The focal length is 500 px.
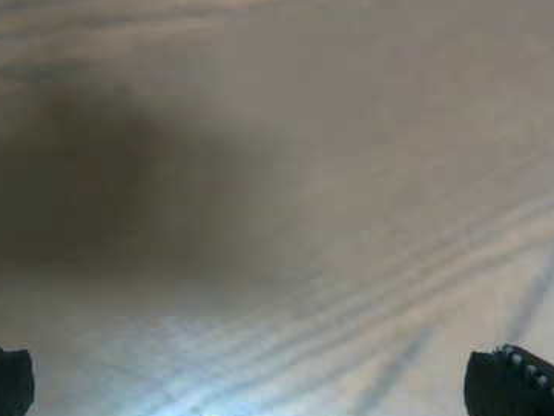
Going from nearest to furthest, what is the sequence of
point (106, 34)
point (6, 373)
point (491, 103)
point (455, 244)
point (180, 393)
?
point (6, 373) < point (180, 393) < point (106, 34) < point (455, 244) < point (491, 103)

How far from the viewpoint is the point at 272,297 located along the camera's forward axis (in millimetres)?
223

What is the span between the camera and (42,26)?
0.22 metres

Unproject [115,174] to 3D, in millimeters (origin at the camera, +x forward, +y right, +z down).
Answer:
(213, -70, -15)

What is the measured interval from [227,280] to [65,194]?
0.08m

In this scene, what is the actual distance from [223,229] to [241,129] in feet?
0.16

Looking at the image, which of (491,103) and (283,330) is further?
(491,103)

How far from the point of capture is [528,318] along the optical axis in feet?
0.85

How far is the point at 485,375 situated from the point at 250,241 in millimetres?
143

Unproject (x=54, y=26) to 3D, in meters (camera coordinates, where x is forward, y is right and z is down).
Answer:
(0.218, -0.101, -0.082)

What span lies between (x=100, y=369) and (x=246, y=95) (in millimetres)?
138

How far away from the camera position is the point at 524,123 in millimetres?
286

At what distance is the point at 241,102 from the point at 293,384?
131 mm

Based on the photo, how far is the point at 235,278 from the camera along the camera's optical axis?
0.721 feet

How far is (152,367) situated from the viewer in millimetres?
202

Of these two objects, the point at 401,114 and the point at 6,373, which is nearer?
the point at 6,373

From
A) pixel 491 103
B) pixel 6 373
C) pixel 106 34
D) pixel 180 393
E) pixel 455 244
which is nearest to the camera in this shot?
pixel 6 373

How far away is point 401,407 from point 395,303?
4.7 cm

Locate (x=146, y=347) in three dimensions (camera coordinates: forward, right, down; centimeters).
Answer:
(20.3, -5.4, 5.7)

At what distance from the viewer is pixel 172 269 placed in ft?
0.70

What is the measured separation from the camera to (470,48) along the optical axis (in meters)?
0.29

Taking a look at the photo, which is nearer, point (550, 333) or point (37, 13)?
point (37, 13)

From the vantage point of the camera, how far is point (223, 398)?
0.21 m
